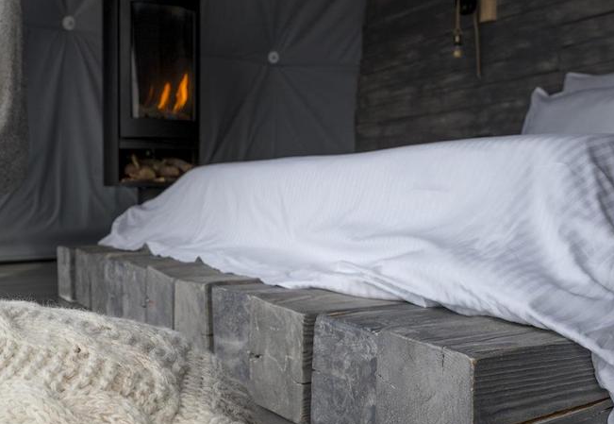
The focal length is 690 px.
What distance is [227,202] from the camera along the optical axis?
2166 mm

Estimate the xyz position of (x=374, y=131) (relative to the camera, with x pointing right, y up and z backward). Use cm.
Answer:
(45, 53, -469)

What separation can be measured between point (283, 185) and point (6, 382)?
129 centimetres

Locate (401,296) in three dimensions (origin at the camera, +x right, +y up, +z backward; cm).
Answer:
(18, -16, -131)

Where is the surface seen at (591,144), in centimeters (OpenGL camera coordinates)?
(50, 12, -126)

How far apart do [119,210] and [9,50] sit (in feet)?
7.14

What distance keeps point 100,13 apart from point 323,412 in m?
3.36

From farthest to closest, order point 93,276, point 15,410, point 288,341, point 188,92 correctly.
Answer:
point 188,92, point 93,276, point 288,341, point 15,410

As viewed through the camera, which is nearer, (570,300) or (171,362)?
(171,362)

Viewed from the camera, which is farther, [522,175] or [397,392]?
[522,175]

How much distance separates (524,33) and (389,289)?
2.68m

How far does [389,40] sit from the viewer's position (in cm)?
457

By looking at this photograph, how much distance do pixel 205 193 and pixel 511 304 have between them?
142 cm

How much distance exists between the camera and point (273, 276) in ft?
5.26

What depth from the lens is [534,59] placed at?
356 cm

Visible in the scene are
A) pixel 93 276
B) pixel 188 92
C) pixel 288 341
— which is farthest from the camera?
pixel 188 92

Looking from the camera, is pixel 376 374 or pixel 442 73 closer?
pixel 376 374

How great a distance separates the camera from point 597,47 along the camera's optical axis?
10.7ft

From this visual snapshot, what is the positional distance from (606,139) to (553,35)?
7.86 feet

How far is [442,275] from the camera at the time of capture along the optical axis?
48.6 inches

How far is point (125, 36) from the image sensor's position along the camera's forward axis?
11.1 feet

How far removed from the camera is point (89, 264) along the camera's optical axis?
242 centimetres

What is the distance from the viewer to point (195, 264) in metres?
1.99
